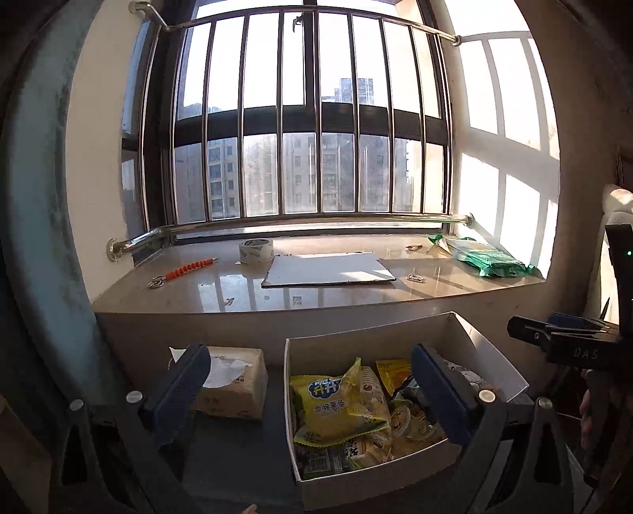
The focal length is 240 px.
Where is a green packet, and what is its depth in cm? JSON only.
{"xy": [493, 263], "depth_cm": 50.5}
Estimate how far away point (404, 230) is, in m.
0.968
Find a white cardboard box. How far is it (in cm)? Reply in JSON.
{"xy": [447, 332], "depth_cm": 37.0}
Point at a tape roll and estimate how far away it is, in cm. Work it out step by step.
Position in the image: (253, 250)
Opposite edges: (239, 252), (273, 249)
Apparent span = √((273 − 239)² + (252 − 249)²) = 34 px
Real span ≈ 9.3 cm
Distance from the camera = focal length × real span ÷ apparent span = 240 × 9.3 ÷ 34 = 65.6 cm
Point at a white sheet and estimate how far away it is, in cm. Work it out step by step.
Position in the image: (313, 268)
Opposite edges: (268, 271), (384, 266)
Apparent span = √((384 − 268)² + (271 − 266)²) = 116 px
Real span ≈ 27.5 cm
Distance from the camera = focal length × real span ÷ apparent span = 240 × 27.5 ÷ 116 = 56.9 cm
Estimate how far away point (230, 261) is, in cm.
65.3
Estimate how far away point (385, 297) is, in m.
0.437
